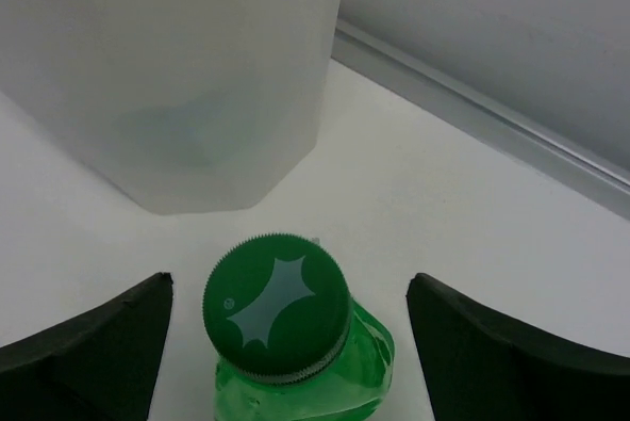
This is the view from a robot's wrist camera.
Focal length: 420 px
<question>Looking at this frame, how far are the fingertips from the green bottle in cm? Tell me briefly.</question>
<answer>7.3 cm away.</answer>
